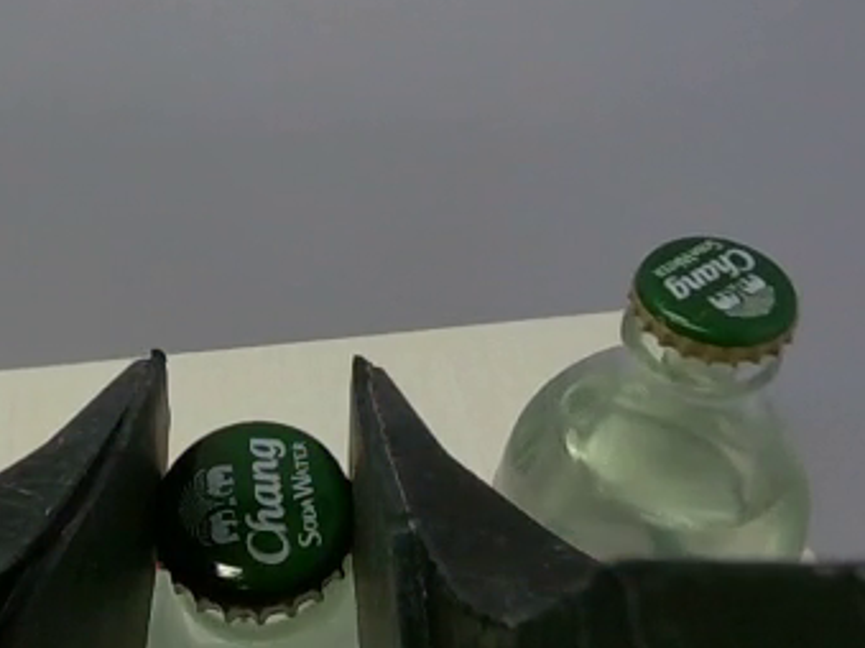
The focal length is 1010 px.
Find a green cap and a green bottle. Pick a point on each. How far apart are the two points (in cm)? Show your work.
Green cap: at (253, 526), depth ~ 12.4 cm
Green bottle: at (649, 455), depth ~ 18.9 cm
Difference in the image plane ~ 7.2 cm
Depth difference = 18.9 - 12.4 = 6.5 cm
Total distance = sqrt(difference in the image plane**2 + depth difference**2) = sqrt(7.2**2 + 6.5**2) = 9.7 cm
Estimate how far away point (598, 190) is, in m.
0.47
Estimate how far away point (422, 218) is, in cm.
48.4
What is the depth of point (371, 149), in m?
0.46
